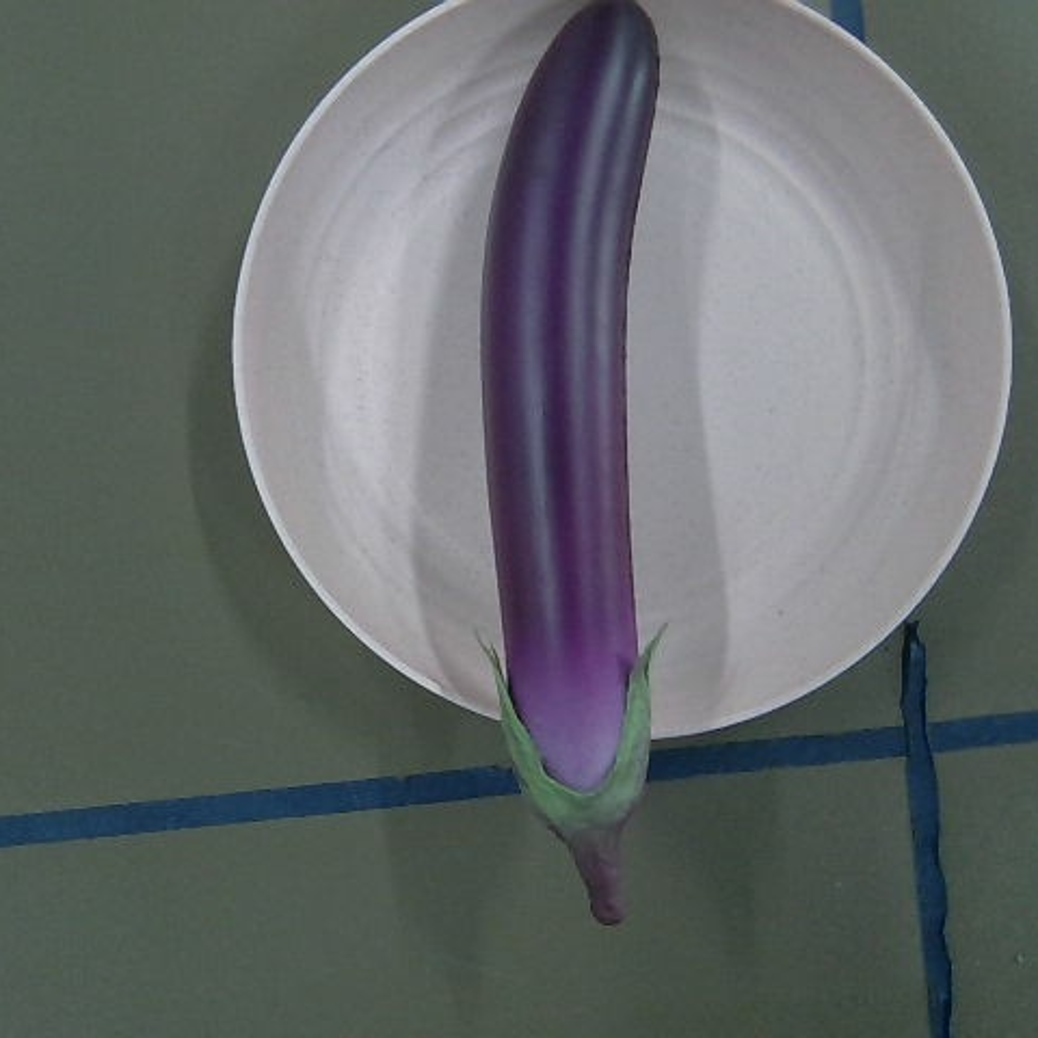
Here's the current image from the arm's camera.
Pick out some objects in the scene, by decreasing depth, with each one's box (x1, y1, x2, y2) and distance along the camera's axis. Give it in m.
1. white plate: [234, 0, 1010, 737], 0.318 m
2. purple eggplant: [482, 0, 660, 923], 0.269 m

